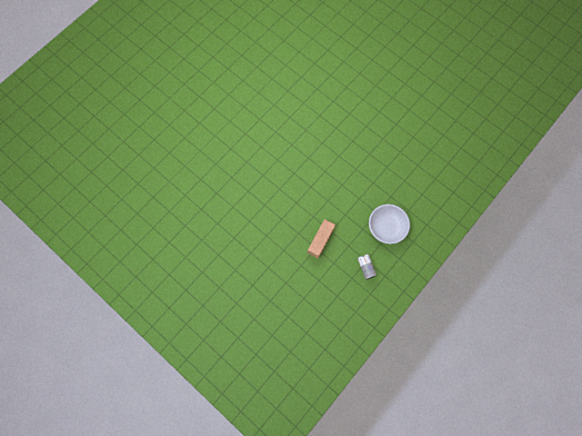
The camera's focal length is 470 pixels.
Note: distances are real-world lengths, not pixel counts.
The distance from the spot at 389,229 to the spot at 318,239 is 17.0 centimeters.
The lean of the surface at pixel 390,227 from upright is 90°.
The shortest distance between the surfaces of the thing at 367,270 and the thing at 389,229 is 3.9 centimeters.
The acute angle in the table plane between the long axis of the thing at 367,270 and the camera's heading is 19°.
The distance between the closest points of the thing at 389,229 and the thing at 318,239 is 7.6 centimeters.
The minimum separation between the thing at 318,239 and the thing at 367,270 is 7.8 centimeters.
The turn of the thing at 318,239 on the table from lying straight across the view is 62°.
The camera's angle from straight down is 16°.
